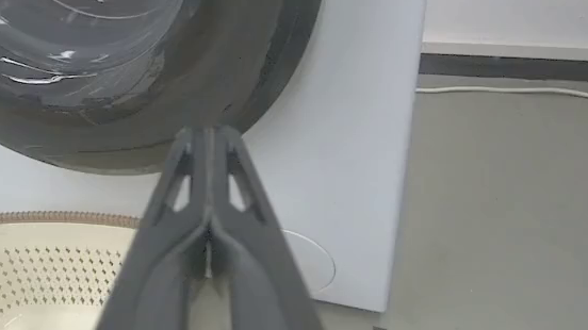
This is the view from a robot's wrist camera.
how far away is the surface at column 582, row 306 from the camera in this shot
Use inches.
Around 26.2 inches
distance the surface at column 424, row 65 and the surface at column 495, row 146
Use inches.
Around 8.3 inches
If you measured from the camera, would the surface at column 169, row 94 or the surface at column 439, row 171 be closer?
The surface at column 169, row 94
